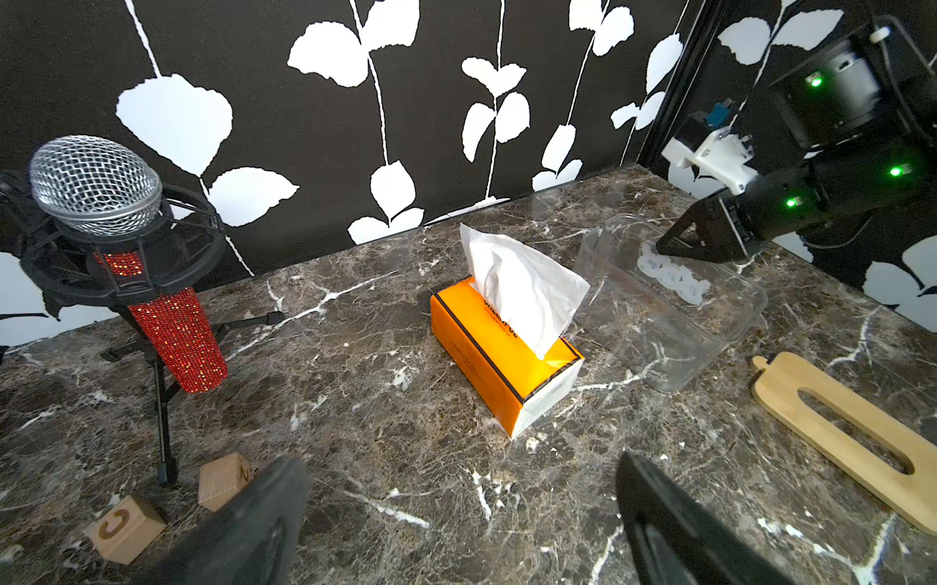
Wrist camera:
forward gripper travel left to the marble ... 219 millimeters
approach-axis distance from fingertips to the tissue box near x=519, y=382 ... 170 millimeters
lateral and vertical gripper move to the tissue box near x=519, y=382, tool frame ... Right: 54 millimeters, down: 126 millimeters
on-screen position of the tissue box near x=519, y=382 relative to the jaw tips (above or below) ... Above
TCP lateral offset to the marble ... Left: 129 millimeters
